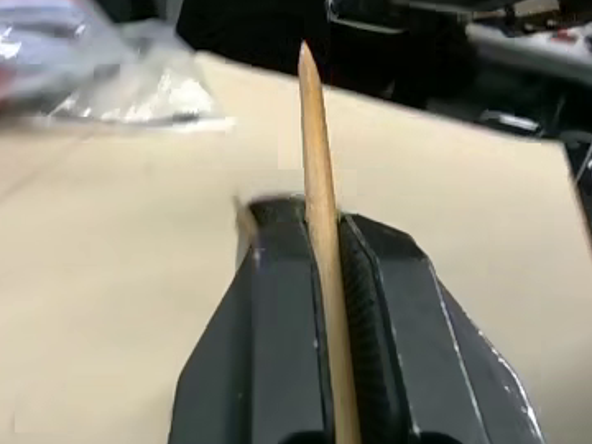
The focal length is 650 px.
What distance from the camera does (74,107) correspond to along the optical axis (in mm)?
528

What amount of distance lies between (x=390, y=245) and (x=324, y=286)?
0.034 feet

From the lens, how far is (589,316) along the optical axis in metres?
0.46

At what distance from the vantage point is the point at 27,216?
1.363 ft

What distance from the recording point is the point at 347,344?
78mm

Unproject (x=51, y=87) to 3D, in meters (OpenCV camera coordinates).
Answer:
(-0.195, -0.107, 0.506)

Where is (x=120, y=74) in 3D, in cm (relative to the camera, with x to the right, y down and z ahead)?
(-14.9, -12.5, 53.8)

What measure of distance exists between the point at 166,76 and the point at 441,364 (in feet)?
1.95

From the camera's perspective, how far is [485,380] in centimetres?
6.5

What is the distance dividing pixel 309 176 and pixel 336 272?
0.03 m

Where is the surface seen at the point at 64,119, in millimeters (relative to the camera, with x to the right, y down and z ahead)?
(-194, -86, 532)

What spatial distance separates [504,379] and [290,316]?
2.2 centimetres

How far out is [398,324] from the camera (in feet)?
0.23

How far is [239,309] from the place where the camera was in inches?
2.81

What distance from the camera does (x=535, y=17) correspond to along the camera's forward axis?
23.3cm

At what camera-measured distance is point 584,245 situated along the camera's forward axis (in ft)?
1.80
